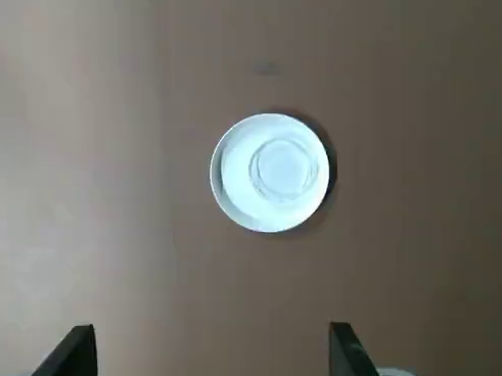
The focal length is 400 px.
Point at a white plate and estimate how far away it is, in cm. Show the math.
Location: (269, 169)
Opposite edges: (269, 113), (269, 232)
Size in pixels = 232 - 113 = 119 px
Real size: about 18.5 cm
Depth = focal length * real size / size in pixels = 400 * 18.5 / 119 = 62.2 cm
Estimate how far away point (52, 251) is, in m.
0.65
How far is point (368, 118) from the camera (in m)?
0.61
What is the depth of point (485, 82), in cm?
59.9
